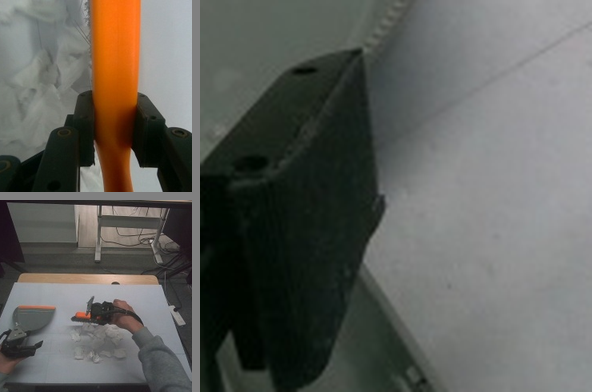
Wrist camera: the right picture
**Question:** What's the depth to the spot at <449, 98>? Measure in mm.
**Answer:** about 179 mm

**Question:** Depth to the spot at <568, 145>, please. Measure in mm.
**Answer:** about 166 mm

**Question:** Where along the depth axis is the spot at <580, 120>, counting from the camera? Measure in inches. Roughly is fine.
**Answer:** about 7 in

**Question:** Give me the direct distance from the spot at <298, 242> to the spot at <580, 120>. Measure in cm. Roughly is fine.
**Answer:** about 10 cm

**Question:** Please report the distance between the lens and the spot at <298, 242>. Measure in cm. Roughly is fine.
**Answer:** about 8 cm

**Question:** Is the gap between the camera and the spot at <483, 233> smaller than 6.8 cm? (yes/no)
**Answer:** no

